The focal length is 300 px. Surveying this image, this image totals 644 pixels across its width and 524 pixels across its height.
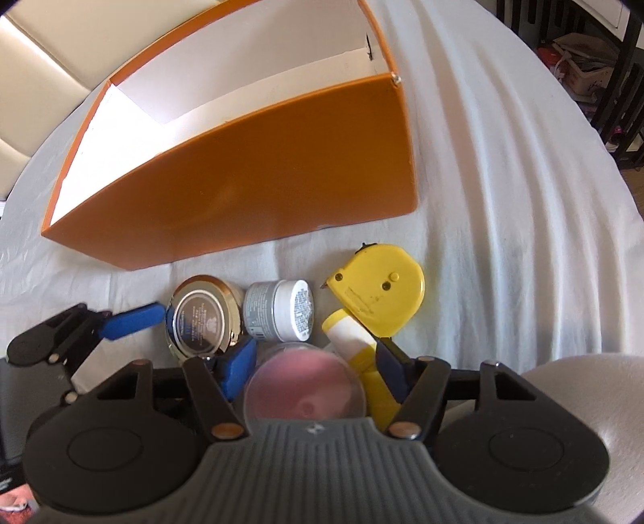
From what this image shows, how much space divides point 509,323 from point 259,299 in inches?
5.99

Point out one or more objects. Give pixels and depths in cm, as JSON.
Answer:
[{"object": "pink-lidded jar", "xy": [305, 382], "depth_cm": 11.6}, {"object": "yellow tape measure", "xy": [378, 294], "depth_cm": 16.9}, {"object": "yellow-and-white tube", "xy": [345, 334], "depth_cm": 17.1}, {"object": "grey-white jar", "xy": [278, 310], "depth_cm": 17.1}, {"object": "orange box", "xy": [241, 181], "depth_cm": 14.8}]

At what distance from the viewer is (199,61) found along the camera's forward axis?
0.832ft

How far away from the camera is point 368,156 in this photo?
13.4 cm

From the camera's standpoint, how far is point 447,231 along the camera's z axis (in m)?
0.181

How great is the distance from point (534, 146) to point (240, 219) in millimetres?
227

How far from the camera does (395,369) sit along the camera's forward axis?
105 millimetres

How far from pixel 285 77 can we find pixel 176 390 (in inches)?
12.68

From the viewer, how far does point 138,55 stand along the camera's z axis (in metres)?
0.223

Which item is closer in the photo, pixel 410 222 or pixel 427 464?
pixel 427 464

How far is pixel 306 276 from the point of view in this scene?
20.5 cm

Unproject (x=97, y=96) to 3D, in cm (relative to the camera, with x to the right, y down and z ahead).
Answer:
(-24.8, -19.8, 22.7)

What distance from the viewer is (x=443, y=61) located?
0.220 metres

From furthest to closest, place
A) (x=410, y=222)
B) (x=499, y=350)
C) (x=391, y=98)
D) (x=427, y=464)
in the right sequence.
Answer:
(x=410, y=222) → (x=499, y=350) → (x=391, y=98) → (x=427, y=464)

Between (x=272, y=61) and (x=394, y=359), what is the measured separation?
1.053 ft

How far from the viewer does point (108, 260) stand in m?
0.237

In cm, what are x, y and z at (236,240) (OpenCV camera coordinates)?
(-6.0, -2.4, 21.9)

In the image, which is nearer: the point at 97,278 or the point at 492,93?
the point at 492,93
